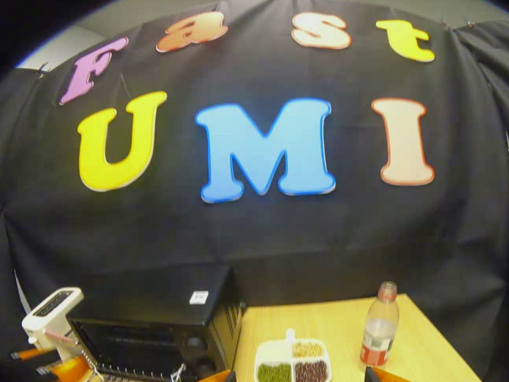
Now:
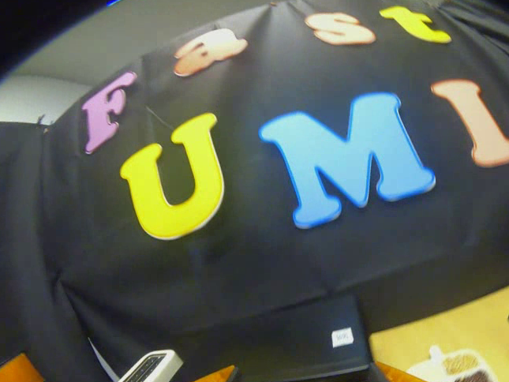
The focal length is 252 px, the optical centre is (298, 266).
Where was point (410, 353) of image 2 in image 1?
[273, 331]
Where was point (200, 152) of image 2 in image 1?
[143, 123]
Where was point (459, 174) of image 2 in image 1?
[362, 185]
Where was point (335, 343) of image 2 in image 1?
[192, 301]
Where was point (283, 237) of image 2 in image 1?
[190, 207]
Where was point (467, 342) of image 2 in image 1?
[321, 333]
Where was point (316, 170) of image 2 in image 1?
[230, 157]
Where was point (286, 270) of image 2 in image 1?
[183, 236]
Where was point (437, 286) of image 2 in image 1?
[312, 277]
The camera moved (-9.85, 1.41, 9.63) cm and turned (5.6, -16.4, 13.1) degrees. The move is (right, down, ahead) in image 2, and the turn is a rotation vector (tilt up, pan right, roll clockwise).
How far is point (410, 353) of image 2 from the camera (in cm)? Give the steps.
Same point in image 1: (273, 331)
Lens distortion: too large to triangulate
Depth ≈ 49.7 cm
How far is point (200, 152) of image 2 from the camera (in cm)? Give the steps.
Same point in image 1: (143, 123)
Lens distortion: too large to triangulate
Depth ≈ 52.3 cm
